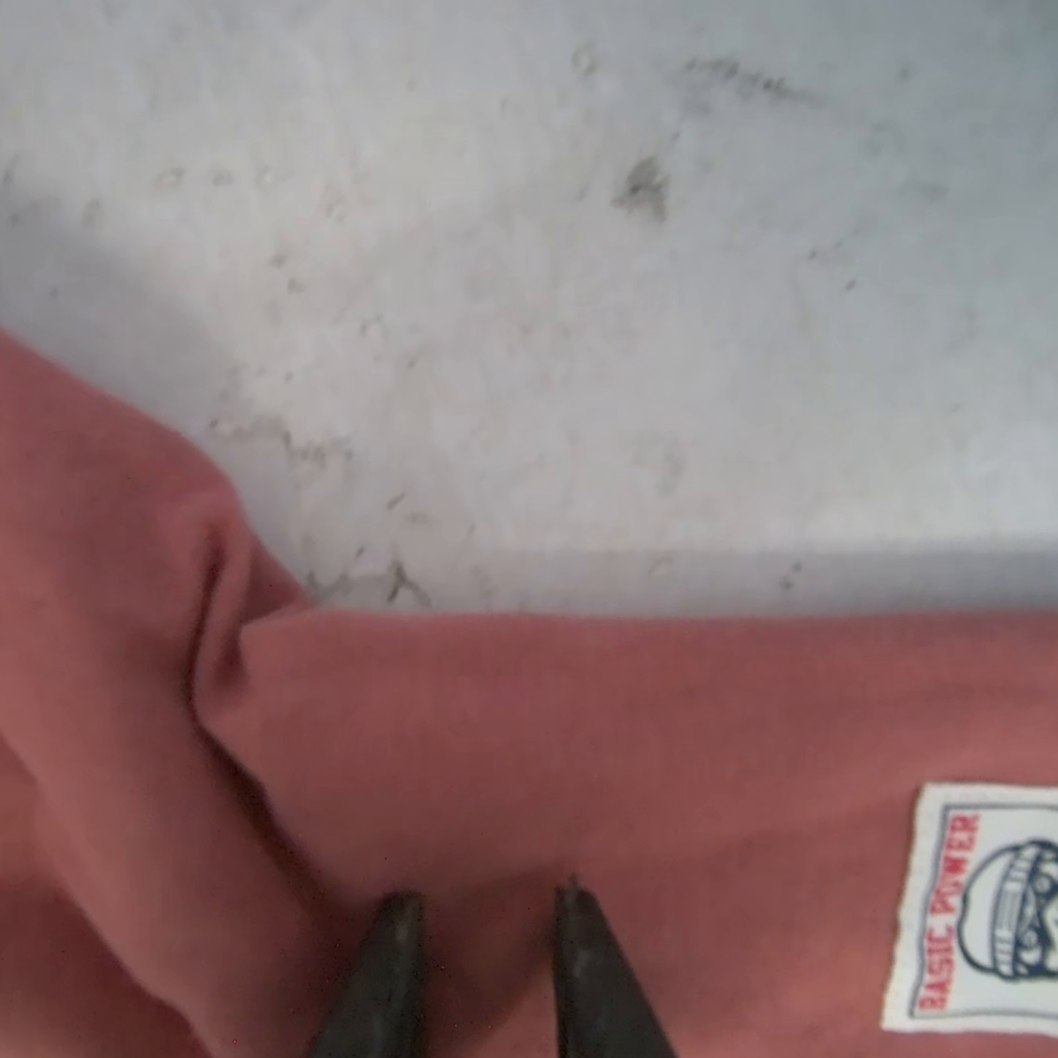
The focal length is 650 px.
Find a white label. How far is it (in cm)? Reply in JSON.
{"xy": [1047, 914], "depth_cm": 9.5}
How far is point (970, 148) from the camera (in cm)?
9.5
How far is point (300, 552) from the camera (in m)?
0.094
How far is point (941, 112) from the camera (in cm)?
9.4
